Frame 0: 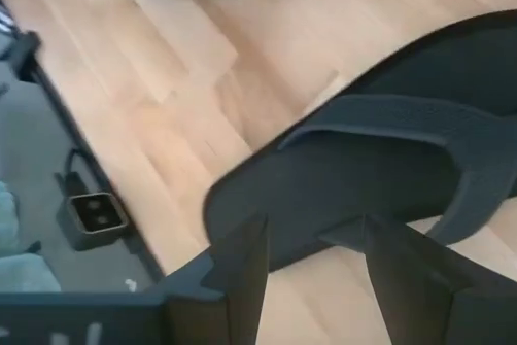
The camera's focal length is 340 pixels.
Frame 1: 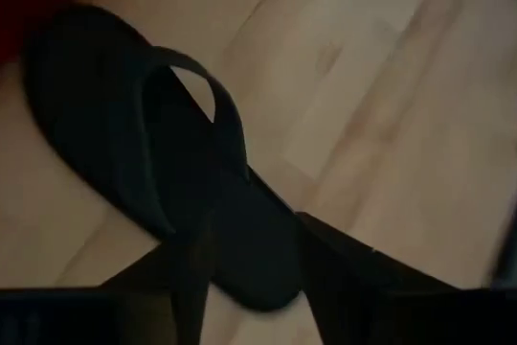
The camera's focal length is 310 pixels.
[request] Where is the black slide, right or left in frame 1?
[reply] left
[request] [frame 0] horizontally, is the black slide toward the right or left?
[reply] right
